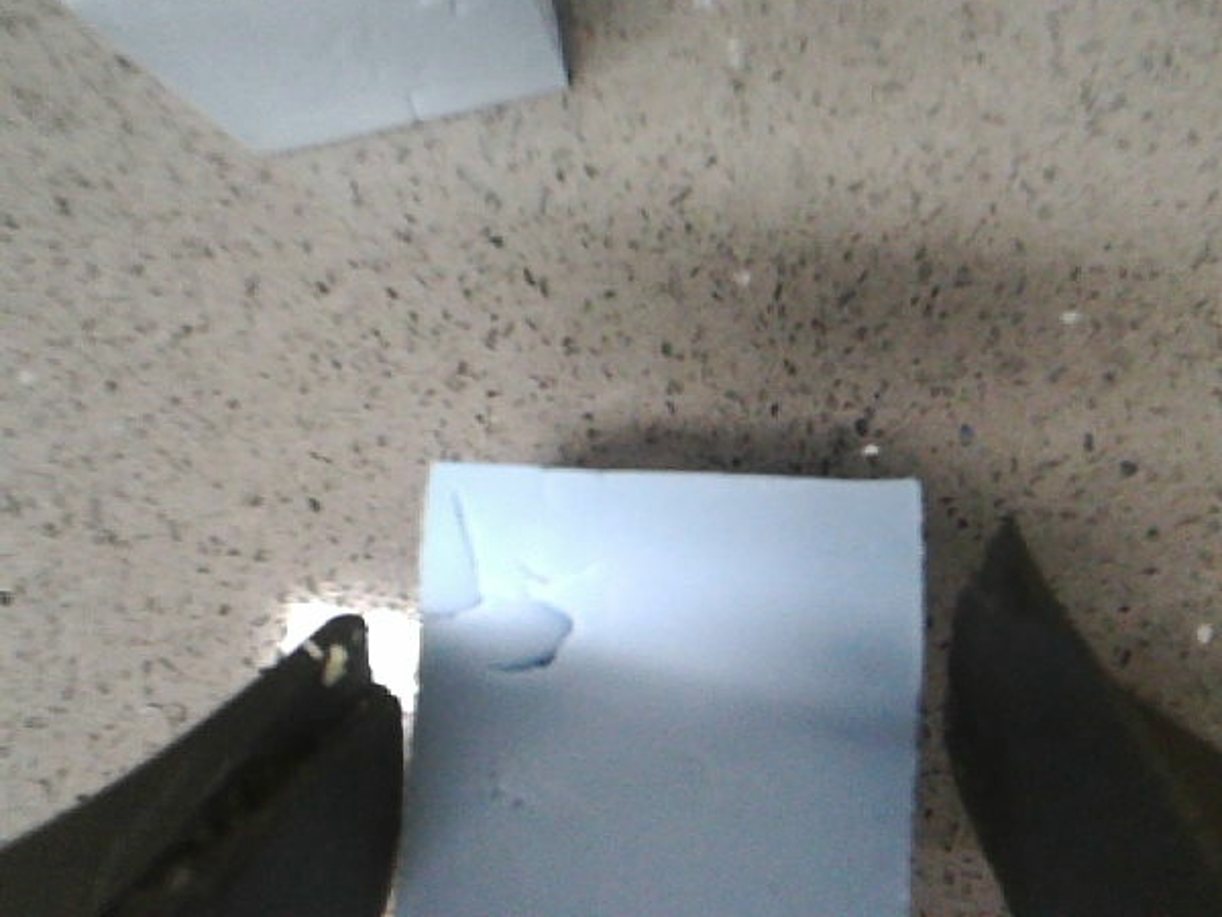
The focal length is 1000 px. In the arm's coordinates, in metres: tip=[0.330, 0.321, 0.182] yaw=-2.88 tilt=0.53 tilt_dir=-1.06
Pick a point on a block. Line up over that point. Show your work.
Block: at (693, 797)
Going straight down, the gripper lands at: (671, 679)
Error right in the image ≈ 0.002 m
Error up in the image ≈ -0.011 m
Image right, in the arm's axes = (cos(yaw), sin(yaw)) = (cos(-2.88), sin(-2.88)) = (-0.966, -0.259)
Image up, in the arm's axes = (-sin(yaw), cos(yaw)) = (0.259, -0.966)
Move = error right · image right + error up · image up = 0.002 · (-0.966, -0.259) + (-0.011) · (0.259, -0.966) = (-0.005, 0.010) m
Target = tip + move = (0.330, 0.321) + (-0.005, 0.010) = (0.325, 0.331) m
Length of the move = √((-0.005)² + 0.010²) = 0.011 m
Lined up to begin with (within 0.02 m)? 0.011 < 0.02, so yes
